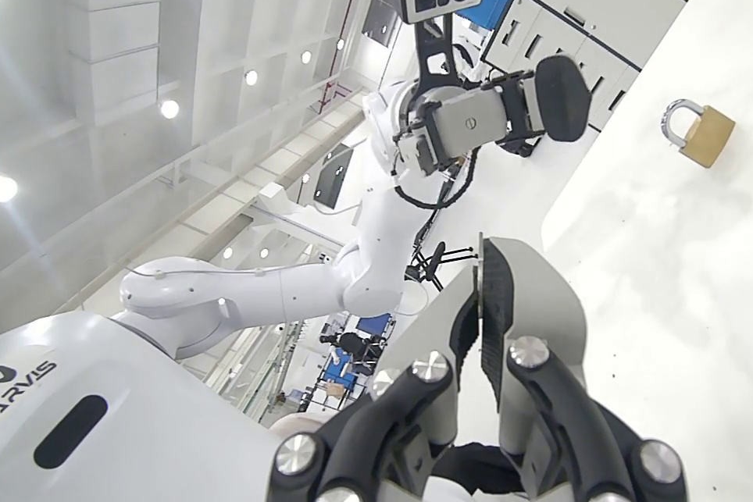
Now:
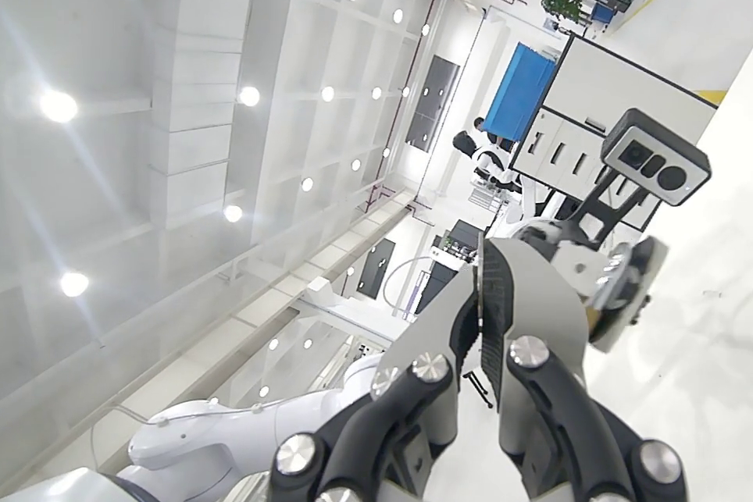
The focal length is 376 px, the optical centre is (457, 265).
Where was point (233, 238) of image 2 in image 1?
[172, 137]
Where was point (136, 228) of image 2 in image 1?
[60, 126]
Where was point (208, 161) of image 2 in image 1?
[135, 47]
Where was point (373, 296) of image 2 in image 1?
[331, 205]
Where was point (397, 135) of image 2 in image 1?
[353, 24]
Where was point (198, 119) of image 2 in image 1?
out of view
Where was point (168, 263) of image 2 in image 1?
[102, 165]
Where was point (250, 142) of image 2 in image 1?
[183, 24]
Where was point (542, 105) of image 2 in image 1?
out of view
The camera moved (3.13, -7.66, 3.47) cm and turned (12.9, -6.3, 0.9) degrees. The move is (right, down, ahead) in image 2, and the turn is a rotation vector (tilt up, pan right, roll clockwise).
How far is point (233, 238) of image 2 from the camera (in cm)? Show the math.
Same point in image 1: (172, 137)
Lens distortion: too large to triangulate
Depth ≈ 425.0 cm
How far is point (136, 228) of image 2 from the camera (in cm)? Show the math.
Same point in image 1: (60, 126)
Lens distortion: too large to triangulate
Depth ≈ 320.1 cm
